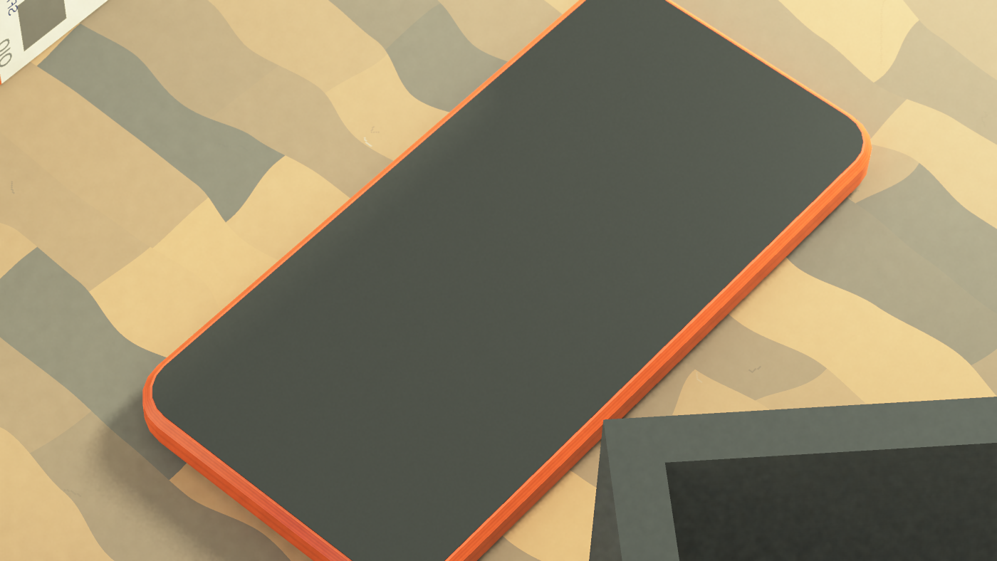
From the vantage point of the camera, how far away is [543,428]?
1.853ft

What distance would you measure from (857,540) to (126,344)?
0.160 metres

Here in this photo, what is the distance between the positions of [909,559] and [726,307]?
9.0 cm

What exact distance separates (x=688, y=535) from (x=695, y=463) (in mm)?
23

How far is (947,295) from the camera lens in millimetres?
597

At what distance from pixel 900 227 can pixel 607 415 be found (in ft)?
0.271

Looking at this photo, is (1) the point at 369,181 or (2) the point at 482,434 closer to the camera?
(2) the point at 482,434

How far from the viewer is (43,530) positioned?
55.7cm

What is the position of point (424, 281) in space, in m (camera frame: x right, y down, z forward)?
(-0.015, 0.000, 0.585)

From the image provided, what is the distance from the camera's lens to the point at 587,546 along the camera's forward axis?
55.9 cm

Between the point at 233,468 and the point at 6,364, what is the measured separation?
0.184ft

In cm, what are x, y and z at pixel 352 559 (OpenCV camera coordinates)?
(-2.7, 5.2, 54.6)

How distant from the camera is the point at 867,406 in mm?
489

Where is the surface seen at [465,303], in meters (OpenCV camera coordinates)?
(-0.007, 0.005, 0.582)

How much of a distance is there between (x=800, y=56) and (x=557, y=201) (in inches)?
2.85

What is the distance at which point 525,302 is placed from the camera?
0.583m

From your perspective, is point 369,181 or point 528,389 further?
point 369,181

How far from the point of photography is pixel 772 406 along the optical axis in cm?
57.9

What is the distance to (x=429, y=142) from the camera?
60.7cm

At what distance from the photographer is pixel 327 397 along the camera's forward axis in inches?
22.34
